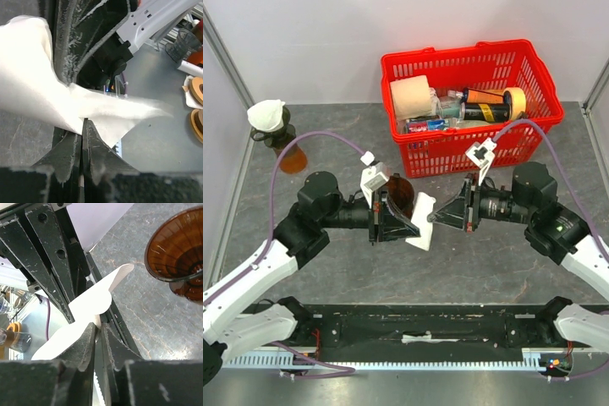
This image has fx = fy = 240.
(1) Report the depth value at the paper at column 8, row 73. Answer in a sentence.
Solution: The paper at column 8, row 73 lies at roughly 102 mm from the camera.
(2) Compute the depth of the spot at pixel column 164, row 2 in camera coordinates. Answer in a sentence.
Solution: The range from the camera to the spot at pixel column 164, row 2 is 439 mm.
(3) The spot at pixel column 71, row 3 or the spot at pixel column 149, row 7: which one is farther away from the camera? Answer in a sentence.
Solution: Between the spot at pixel column 71, row 3 and the spot at pixel column 149, row 7, the one lying at greater depth is the spot at pixel column 149, row 7.
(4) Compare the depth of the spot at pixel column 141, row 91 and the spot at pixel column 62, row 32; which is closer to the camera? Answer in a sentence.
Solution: In this photo, of the spot at pixel column 141, row 91 and the spot at pixel column 62, row 32, the one closer to the camera is the spot at pixel column 62, row 32.
